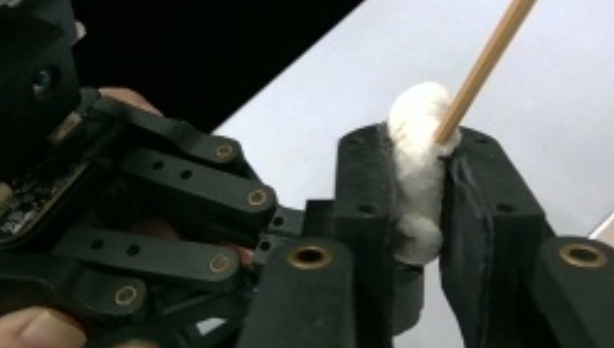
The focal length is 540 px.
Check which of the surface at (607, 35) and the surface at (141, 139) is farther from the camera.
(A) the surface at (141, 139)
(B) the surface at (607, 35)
(B)
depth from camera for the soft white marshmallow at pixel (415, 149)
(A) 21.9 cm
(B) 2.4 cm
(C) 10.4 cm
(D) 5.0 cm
(C)
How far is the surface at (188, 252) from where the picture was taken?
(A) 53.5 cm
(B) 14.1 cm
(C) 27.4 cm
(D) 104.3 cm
(B)
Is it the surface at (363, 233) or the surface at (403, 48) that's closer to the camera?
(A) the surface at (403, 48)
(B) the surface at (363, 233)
(B)
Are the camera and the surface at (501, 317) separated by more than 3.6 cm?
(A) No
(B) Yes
(B)
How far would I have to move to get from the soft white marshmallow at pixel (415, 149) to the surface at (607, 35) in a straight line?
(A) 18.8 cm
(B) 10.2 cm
(A)
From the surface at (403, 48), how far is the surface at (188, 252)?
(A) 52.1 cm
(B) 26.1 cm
(B)
